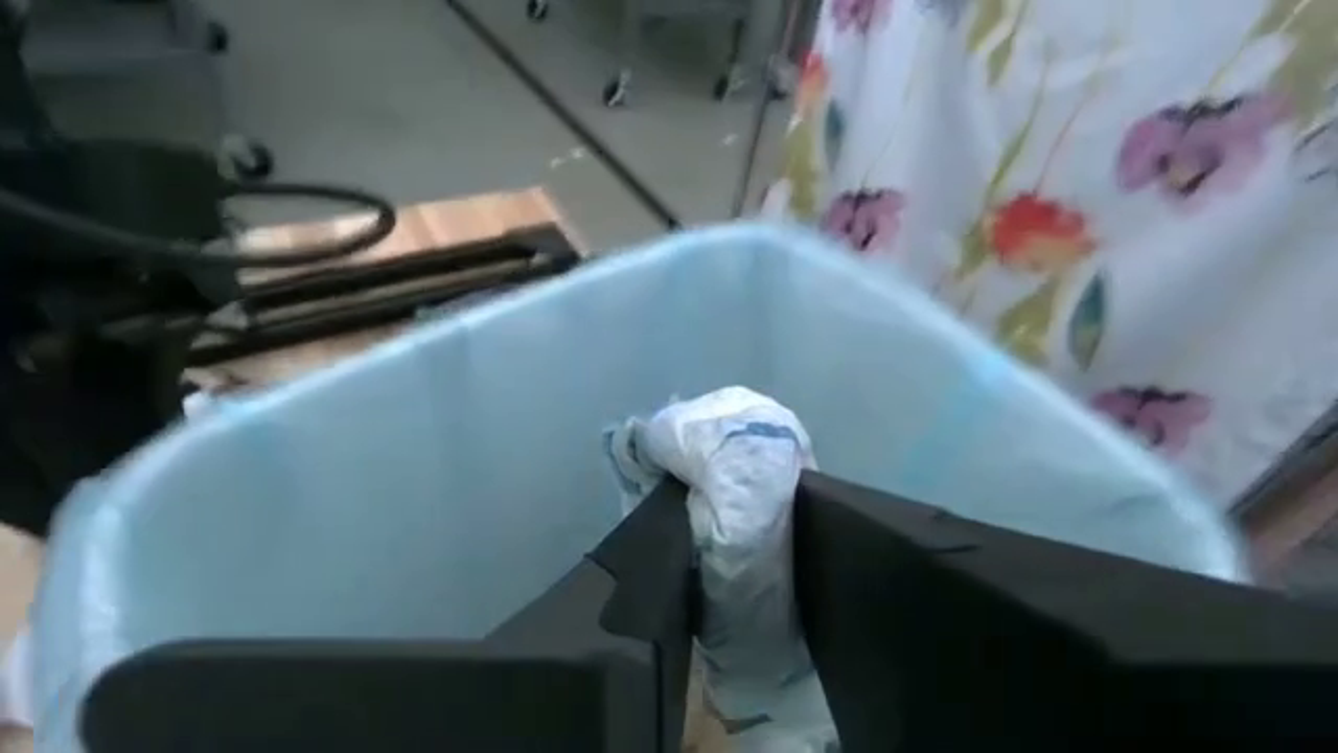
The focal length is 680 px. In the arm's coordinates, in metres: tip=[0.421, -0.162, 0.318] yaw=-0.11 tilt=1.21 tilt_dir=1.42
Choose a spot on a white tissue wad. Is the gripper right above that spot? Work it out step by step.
White tissue wad: at (728, 471)
Spot straight below the gripper: (736, 496)
Gap right in the picture ≈ -0.004 m
Gap up in the picture ≈ -0.007 m, ignoring height (the point only appears above the landing spot because of the viewpoint)
Picture right, in the arm's axes = (cos(yaw), sin(yaw)) = (cos(-0.11), sin(-0.11)) = (0.994, -0.110)
Picture up, in the arm's axes = (-sin(yaw), cos(yaw)) = (0.110, 0.994)
Move = gap right × picture right + gap up × picture up = -0.004 × (0.994, -0.110) + (-0.007) × (0.110, 0.994) = (-0.005, -0.007) m
Goal = tip + move = (0.421, -0.162) + (-0.005, -0.007) = (0.416, -0.169) m
Length of the move = √((-0.005)² + (-0.007)²) = 0.009 m
Lined up (within 0.02 m)? 0.009 < 0.02, so yes
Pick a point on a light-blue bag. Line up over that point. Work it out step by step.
Light-blue bag: at (419, 482)
Spot straight below the gripper: (736, 496)
Gap right in the picture ≈ -0.079 m
Gap up in the picture ≈ 0.064 m
Picture right, in the arm's axes = (cos(yaw), sin(yaw)) = (cos(-0.11), sin(-0.11)) = (0.994, -0.110)
Picture up, in the arm's axes = (-sin(yaw), cos(yaw)) = (0.110, 0.994)
Move = gap right × picture right + gap up × picture up = -0.079 × (0.994, -0.110) + 0.064 × (0.110, 0.994) = (-0.071, 0.072) m
Goal = tip + move = (0.421, -0.162) + (-0.071, 0.072) = (0.350, -0.090) m
Length of the move = √((-0.071)² + 0.072²) = 0.101 m
Lined up already (within 0.02 m)? 0.101 ≥ 0.02, so no
